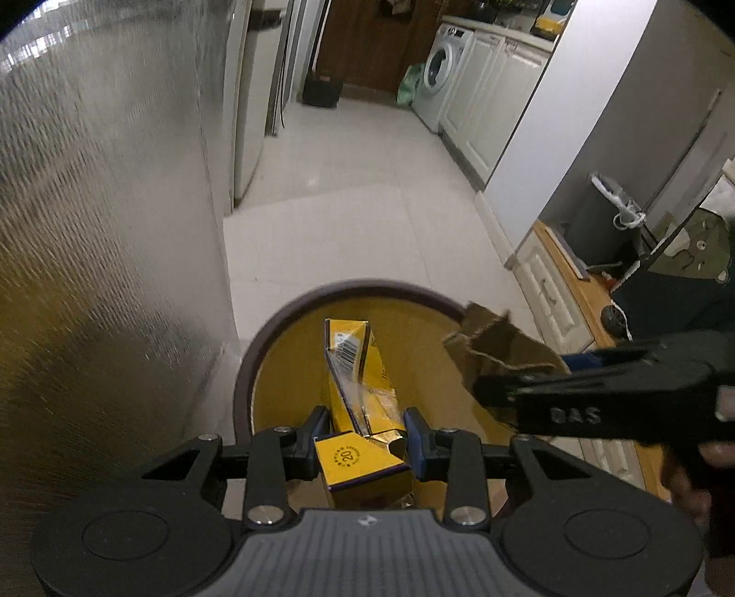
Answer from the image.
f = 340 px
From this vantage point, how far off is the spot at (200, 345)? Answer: around 345 millimeters
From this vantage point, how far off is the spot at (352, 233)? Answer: around 1175 millimeters
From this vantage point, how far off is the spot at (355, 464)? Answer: around 108 millimeters
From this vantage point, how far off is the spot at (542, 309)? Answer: around 1108 millimeters
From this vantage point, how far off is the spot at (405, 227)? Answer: around 1278 millimeters
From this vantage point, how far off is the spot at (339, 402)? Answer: around 140 millimeters
